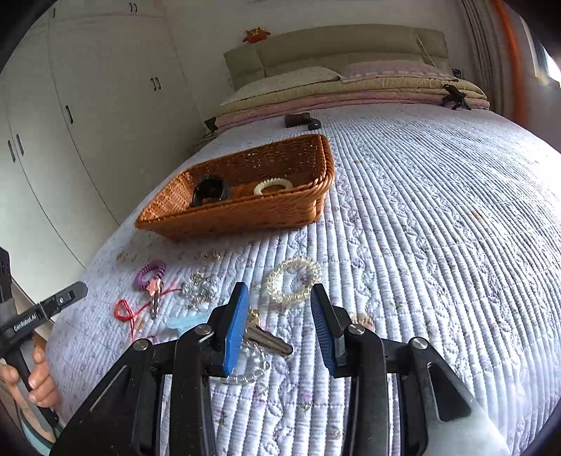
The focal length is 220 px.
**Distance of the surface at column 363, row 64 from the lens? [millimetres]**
It's 916 millimetres away.

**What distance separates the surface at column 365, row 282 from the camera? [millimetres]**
176 millimetres or so.

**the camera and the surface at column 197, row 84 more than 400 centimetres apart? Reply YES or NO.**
NO.

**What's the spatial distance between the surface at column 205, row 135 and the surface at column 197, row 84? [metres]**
~0.552 metres

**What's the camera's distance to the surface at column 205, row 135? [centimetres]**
The depth is 182.0 centimetres.

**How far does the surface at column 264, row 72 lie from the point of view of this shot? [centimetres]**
Roughly 134.7 centimetres.

